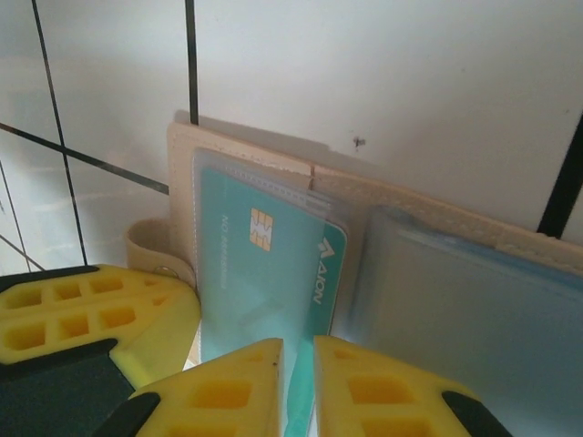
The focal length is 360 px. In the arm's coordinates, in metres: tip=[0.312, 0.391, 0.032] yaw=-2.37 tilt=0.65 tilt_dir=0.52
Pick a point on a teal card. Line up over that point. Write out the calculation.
Teal card: at (270, 255)
Going straight down, the gripper lands at: (317, 338)
Offset right in the picture ≈ -0.017 m
Offset up in the picture ≈ 0.022 m
Picture right, in the arm's axes = (cos(yaw), sin(yaw)) = (cos(-2.37), sin(-2.37)) = (-0.717, -0.697)
Picture up, in the arm's axes = (-sin(yaw), cos(yaw)) = (0.697, -0.717)
Move = offset right × picture right + offset up × picture up = -0.017 × (-0.717, -0.697) + 0.022 × (0.697, -0.717) = (0.028, -0.004) m
New position = tip + move = (0.312, 0.391) + (0.028, -0.004) = (0.340, 0.387) m
Length of the move = √(0.028² + (-0.004)²) = 0.028 m
Lined up to begin with (within 0.02 m)? 0.028 ≥ 0.02, so no
